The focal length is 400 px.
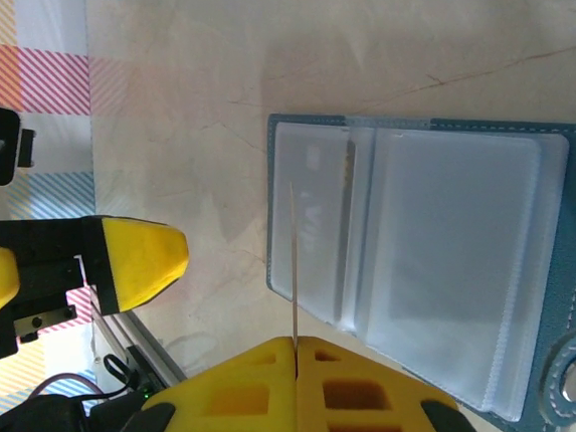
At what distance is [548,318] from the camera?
0.12 m

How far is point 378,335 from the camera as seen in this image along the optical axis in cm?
16.9

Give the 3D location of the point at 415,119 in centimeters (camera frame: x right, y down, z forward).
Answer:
(5.0, -3.8, 15.5)

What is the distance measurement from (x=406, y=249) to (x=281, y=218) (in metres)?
0.08

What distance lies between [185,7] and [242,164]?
140 mm

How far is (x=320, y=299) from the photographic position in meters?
0.20

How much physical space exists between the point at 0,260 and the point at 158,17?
0.925 feet

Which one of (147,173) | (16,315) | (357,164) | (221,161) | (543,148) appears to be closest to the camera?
(543,148)

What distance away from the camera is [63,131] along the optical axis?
0.59m

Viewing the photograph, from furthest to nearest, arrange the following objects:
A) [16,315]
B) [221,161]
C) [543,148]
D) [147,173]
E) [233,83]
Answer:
1. [147,173]
2. [221,161]
3. [233,83]
4. [16,315]
5. [543,148]

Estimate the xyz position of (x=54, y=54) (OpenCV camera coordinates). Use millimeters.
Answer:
(-336, -233, 563)

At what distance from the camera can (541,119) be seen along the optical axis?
12.1 cm

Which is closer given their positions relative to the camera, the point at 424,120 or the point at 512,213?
the point at 512,213

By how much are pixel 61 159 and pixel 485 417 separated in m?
0.64

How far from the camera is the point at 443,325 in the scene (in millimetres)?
145

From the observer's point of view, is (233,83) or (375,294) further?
(233,83)

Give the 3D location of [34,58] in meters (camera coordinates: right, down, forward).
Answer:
(-0.356, -0.221, 0.549)

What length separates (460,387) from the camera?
14.2 centimetres

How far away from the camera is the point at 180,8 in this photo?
0.996 ft

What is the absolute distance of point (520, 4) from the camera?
0.12 metres

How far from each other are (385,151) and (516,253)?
0.197 feet

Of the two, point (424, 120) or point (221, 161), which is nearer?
point (424, 120)

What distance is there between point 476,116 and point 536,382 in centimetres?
8.9
